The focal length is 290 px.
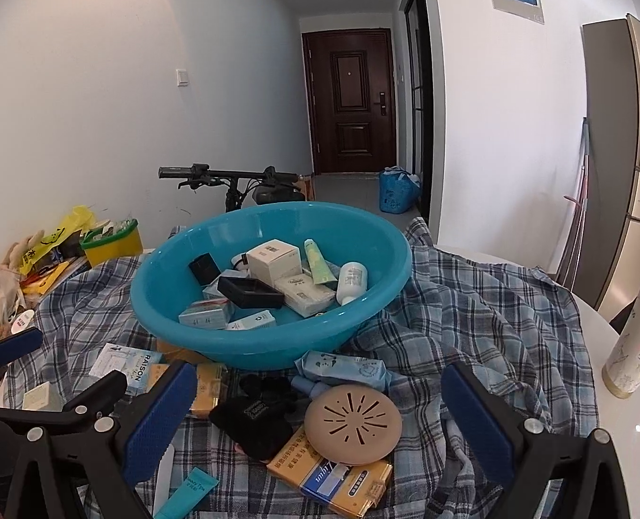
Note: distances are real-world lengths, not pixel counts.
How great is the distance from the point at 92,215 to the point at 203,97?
43.31 inches

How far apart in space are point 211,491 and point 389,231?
0.355 meters

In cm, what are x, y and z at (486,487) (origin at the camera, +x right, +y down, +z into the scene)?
(13.5, 17.8, 14.9)

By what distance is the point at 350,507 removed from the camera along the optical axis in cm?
15.0

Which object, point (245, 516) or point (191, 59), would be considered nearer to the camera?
point (245, 516)

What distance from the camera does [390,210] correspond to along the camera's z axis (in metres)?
2.698

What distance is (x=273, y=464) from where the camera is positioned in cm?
18.3

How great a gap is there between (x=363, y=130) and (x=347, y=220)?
3.844 m

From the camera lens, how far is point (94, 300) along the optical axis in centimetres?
42.7

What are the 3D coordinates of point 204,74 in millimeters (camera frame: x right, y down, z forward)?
(-637, -1049, 1303)

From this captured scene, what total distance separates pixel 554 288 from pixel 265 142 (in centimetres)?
235.1

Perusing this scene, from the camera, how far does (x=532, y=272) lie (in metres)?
0.406

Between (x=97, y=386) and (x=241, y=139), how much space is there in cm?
201.6

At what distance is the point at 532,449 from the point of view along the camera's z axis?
0.047 meters

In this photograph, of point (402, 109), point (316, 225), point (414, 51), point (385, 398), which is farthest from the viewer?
point (402, 109)

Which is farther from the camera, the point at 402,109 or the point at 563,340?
the point at 402,109

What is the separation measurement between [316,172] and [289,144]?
1.280 metres

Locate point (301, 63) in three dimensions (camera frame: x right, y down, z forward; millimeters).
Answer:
(-237, -2658, 3288)

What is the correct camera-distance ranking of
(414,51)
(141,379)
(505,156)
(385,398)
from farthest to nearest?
(414,51)
(505,156)
(141,379)
(385,398)

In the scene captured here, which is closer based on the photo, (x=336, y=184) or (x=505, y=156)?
(x=505, y=156)

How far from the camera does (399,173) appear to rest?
2.614 m

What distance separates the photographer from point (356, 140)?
3908 millimetres

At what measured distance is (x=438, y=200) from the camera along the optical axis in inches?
60.87
